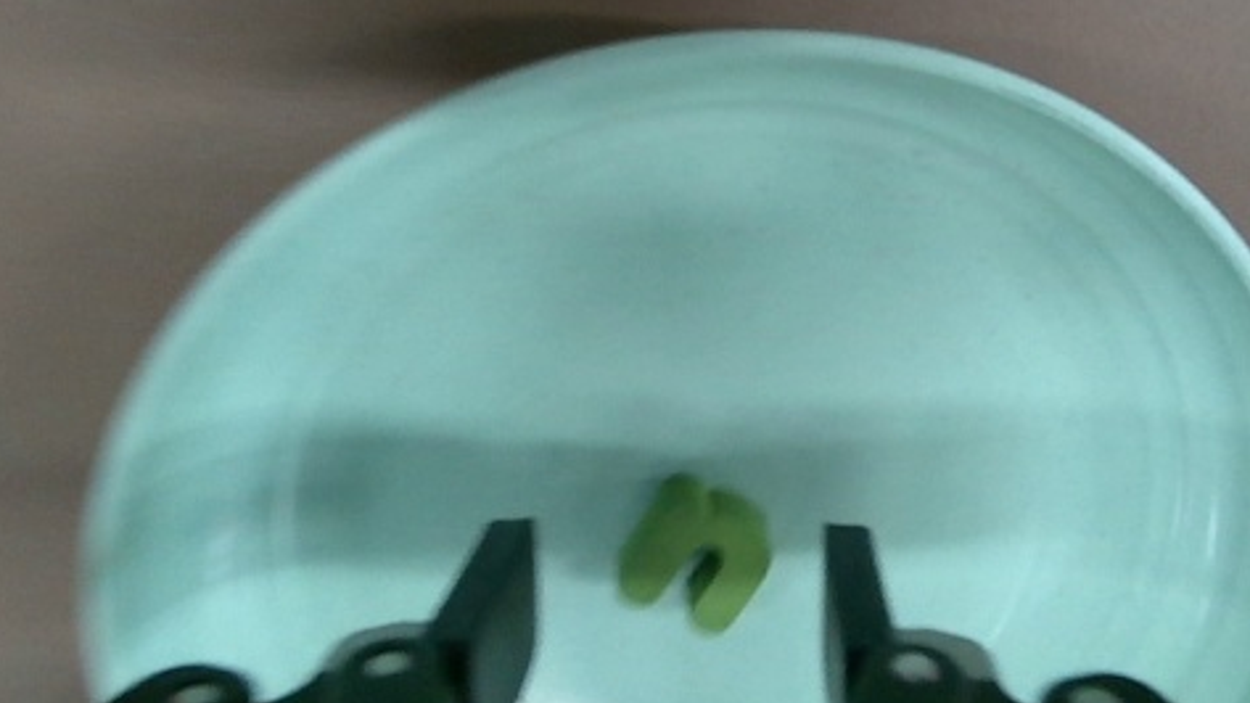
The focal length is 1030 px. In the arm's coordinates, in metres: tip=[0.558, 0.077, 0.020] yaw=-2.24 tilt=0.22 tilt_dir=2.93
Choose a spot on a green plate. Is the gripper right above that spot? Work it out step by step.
Green plate: at (870, 284)
Where the gripper would land: (680, 530)
Error right in the image ≈ 0.034 m
Error up in the image ≈ 0.043 m
Image right, in the arm's axes = (cos(yaw), sin(yaw)) = (cos(-2.24), sin(-2.24)) = (-0.620, -0.784)
Image up, in the arm's axes = (-sin(yaw), cos(yaw)) = (0.784, -0.620)
Move = error right · image right + error up · image up = 0.034 · (-0.620, -0.784) + 0.043 · (0.784, -0.620) = (0.013, -0.053) m
Target = tip + move = (0.558, 0.077) + (0.013, -0.053) = (0.571, 0.024) m
Distance to move = √(0.013² + (-0.053)²) = 0.055 m
Lined up (within 0.02 m)? 0.055 ≥ 0.02, so no
